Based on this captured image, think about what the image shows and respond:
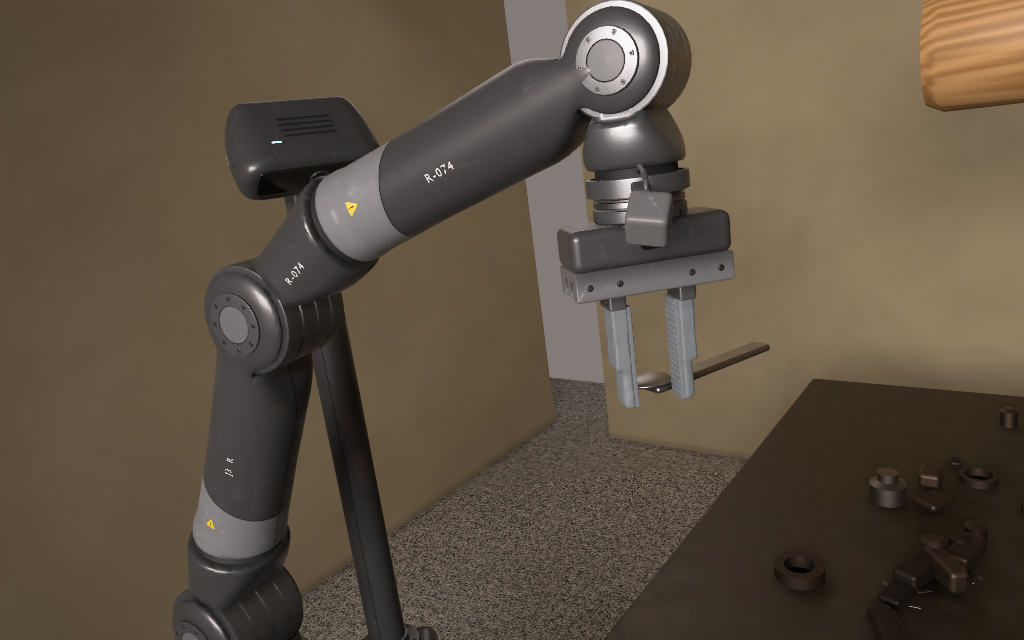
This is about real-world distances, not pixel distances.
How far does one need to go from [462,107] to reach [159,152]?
196.7 cm

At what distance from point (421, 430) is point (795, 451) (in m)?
1.955

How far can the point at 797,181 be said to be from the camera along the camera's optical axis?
276.6 cm

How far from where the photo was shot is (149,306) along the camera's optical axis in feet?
7.019

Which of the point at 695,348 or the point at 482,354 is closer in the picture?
the point at 695,348

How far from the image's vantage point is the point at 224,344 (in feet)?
2.142

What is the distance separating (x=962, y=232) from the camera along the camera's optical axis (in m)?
2.490

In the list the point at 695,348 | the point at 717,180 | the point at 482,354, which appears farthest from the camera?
the point at 482,354

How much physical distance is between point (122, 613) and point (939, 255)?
9.606 feet

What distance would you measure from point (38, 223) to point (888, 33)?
2715mm

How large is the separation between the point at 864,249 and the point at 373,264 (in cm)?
253.1

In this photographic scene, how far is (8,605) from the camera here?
187.8 cm

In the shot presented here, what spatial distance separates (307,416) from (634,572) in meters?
1.298

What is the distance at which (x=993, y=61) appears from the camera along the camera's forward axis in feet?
2.982

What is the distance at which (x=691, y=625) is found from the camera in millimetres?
962

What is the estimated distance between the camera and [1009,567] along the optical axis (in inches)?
39.10

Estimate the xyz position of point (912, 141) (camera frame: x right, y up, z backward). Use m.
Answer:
(1.404, 0.626, -2.505)

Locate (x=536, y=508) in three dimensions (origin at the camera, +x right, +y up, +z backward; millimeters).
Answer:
(104, -799, -3029)

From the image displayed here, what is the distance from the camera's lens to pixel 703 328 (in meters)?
3.165

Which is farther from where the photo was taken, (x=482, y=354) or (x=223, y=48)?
(x=482, y=354)

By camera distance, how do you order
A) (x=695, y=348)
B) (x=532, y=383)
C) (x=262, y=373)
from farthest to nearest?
(x=532, y=383), (x=262, y=373), (x=695, y=348)

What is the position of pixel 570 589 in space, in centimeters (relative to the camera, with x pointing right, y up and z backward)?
(20.1, -92.8, -246.0)

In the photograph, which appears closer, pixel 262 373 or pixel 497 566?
pixel 262 373
